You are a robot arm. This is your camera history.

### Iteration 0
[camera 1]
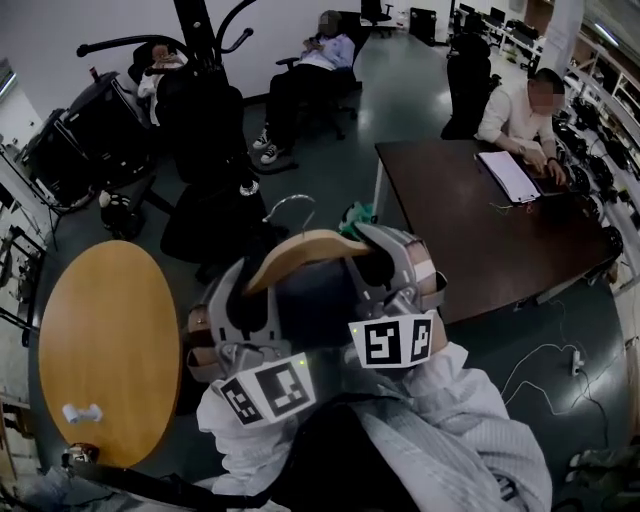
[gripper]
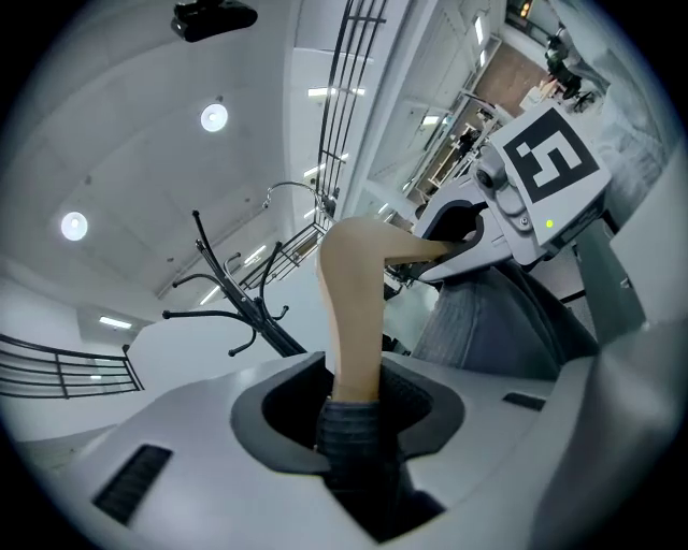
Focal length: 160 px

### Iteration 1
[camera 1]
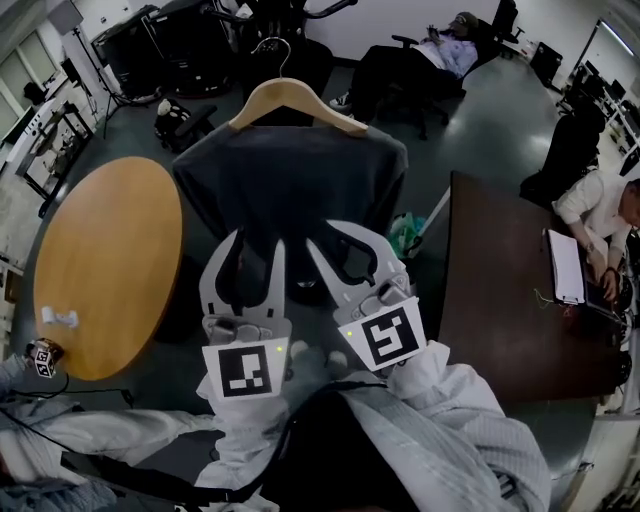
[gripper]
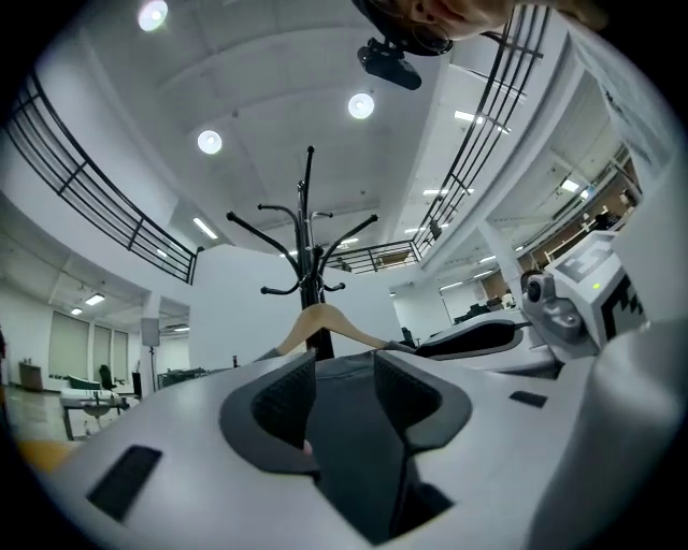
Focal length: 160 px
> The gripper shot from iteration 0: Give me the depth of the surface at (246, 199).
Roughly 4.55 m from the viewpoint.
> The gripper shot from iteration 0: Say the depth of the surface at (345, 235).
It's 0.12 m away.
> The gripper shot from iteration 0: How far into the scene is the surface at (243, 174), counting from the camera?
3.82 m, roughly.
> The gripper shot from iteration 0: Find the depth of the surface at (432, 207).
Its depth is about 0.16 m.
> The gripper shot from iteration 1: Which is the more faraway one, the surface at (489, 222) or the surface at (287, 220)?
The surface at (287, 220) is further away.
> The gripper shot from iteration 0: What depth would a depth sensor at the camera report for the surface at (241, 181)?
It's 3.92 m away.
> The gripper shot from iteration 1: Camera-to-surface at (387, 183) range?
It's roughly 5.01 m from the lens.
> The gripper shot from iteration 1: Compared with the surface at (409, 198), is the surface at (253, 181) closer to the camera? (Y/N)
Y.
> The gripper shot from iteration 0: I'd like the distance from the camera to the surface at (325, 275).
About 0.10 m from the camera.
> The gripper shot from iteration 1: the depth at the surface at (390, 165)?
Around 4.41 m.
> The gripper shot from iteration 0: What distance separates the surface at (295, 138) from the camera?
The depth is 3.87 m.
